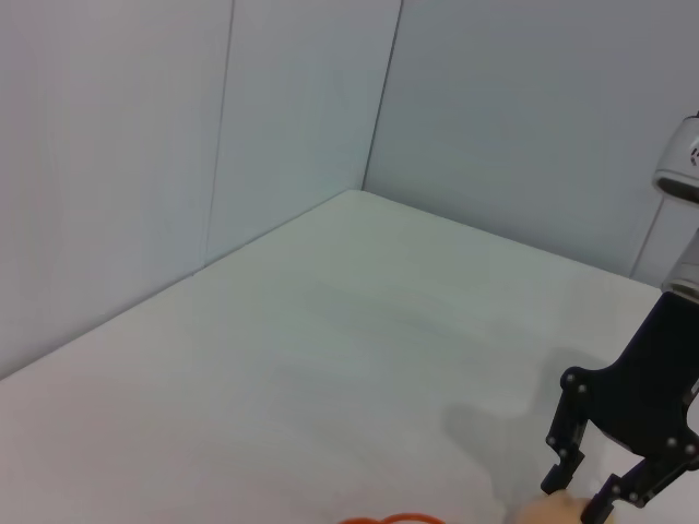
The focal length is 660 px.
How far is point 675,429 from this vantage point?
1.158ft

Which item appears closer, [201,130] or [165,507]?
[165,507]

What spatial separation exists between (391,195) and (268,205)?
28.0 centimetres

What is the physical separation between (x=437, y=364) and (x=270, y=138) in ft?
0.920

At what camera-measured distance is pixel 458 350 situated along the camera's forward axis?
610 mm

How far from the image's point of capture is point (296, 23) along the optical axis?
63.7 cm

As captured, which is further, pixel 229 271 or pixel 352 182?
pixel 352 182

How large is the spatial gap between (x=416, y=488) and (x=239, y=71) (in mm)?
372

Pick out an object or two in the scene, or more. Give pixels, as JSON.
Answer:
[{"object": "pastry", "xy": [542, 511]}]

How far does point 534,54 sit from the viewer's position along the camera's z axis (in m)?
0.829

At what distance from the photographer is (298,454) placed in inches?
17.70

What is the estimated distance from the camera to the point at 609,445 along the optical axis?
20.83 inches

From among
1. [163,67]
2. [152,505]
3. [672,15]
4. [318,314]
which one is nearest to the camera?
[152,505]

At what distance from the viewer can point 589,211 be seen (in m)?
0.864

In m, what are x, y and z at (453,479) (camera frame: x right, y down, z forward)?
(0.076, 0.147, 0.458)

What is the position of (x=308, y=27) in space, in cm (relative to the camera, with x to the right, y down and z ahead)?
(-3.3, -23.5, 66.3)

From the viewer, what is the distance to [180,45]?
50.0 cm

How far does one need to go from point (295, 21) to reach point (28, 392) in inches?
15.89
